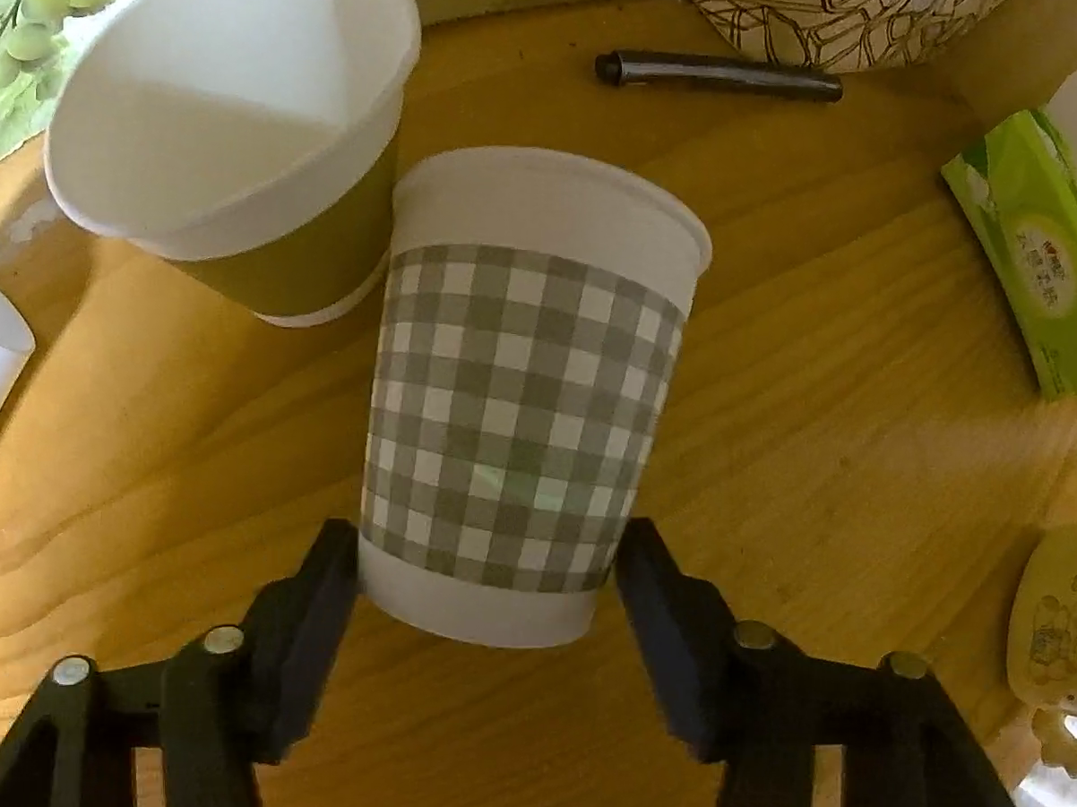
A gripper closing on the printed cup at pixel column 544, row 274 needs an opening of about five centimetres.
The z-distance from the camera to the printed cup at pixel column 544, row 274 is nine centimetres.
